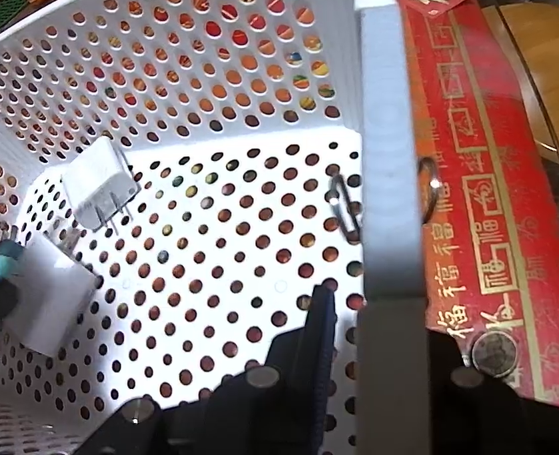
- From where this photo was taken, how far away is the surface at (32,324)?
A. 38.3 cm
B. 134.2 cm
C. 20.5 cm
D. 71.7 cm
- C. 20.5 cm
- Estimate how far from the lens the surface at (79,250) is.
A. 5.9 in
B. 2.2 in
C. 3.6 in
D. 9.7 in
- D. 9.7 in
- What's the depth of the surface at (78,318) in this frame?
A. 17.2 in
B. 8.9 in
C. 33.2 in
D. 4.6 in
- B. 8.9 in
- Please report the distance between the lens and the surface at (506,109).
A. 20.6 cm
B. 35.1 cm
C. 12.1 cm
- A. 20.6 cm
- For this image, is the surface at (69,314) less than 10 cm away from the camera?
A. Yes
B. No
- B. No
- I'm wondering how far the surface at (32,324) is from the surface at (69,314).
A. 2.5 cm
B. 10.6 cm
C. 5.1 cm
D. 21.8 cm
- A. 2.5 cm
